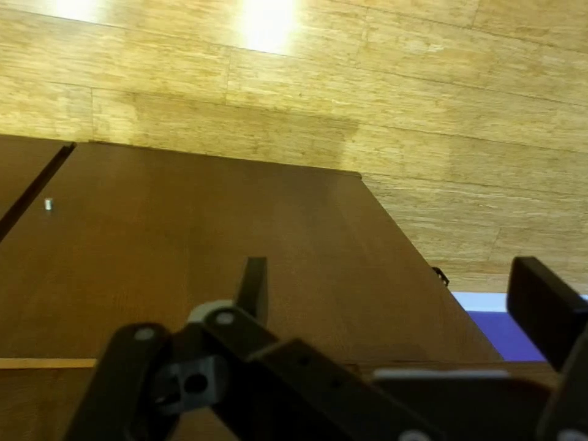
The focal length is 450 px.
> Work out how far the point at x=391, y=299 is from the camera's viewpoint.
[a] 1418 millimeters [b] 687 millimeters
[b] 687 millimeters
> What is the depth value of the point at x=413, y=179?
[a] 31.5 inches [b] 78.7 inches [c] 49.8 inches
[c] 49.8 inches
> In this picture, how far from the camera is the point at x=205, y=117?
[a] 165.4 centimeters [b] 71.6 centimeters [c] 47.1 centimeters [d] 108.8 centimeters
[d] 108.8 centimeters
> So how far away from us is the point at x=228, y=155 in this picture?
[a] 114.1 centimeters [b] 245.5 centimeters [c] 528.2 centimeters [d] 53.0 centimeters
[a] 114.1 centimeters
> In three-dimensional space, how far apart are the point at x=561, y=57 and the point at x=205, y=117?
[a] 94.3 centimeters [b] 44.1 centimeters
[a] 94.3 centimeters
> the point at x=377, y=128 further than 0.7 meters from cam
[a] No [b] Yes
[b] Yes
